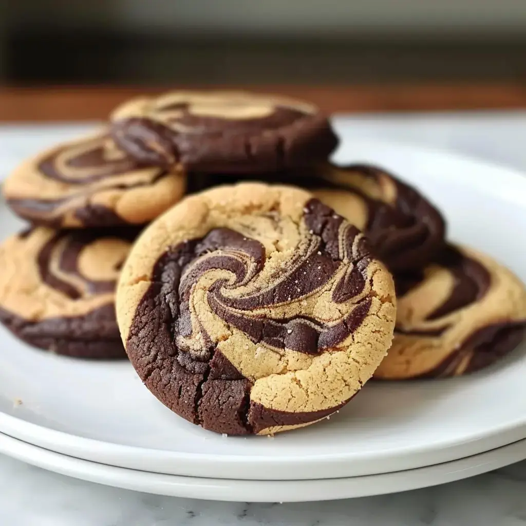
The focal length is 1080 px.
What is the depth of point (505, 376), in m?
0.323
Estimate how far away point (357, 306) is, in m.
0.306
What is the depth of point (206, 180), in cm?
36.6
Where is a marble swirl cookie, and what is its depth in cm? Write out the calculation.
Position in the image: (254, 310)
Opposite edges: (116, 297), (392, 322)
Size in the image = sqrt((392 - 116)**2 + (322 - 297)**2) = 277 px
Real size ~ 7.9 cm
Distance = focal length * real size / size in the image = 1080 * 7.9 / 277 = 30.8 cm
